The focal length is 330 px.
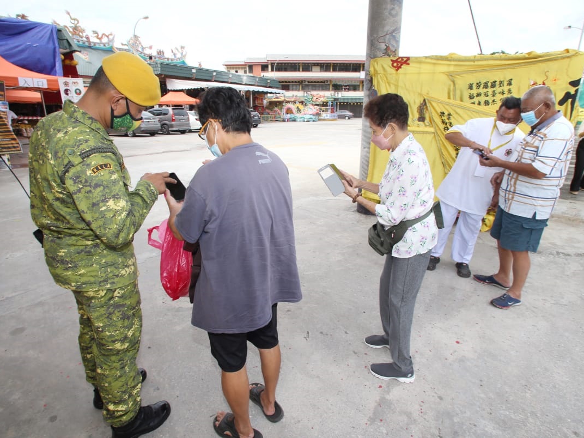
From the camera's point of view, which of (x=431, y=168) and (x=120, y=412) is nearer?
(x=120, y=412)

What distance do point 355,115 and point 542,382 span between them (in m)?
52.8

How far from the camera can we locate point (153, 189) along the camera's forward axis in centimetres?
152

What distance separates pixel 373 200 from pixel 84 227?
445cm

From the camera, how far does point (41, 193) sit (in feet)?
4.61

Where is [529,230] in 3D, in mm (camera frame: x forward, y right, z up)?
(2750, 1968, -92)

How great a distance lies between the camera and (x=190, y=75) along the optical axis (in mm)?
28691

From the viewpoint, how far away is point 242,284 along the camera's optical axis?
1424mm

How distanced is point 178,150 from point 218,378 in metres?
10.8

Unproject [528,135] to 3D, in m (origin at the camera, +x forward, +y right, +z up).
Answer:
(2.71, 1.92, 0.68)

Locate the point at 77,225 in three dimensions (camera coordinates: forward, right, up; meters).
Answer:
(1.37, -0.89, -0.03)

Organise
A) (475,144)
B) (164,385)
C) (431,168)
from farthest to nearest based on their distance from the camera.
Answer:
(431,168)
(475,144)
(164,385)

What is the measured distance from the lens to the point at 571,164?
10.3m

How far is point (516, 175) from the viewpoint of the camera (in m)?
2.78

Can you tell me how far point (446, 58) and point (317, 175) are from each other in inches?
154

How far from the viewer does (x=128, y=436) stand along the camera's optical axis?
1.68 m

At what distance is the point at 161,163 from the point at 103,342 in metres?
8.37

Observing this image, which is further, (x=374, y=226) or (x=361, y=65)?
(x=361, y=65)

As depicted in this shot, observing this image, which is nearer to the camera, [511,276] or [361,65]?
[511,276]

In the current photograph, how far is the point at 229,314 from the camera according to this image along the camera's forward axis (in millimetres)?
1427

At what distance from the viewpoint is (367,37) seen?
4.77 meters

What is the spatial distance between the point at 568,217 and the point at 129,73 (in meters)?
6.24

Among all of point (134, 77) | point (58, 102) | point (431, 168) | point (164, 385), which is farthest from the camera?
point (58, 102)
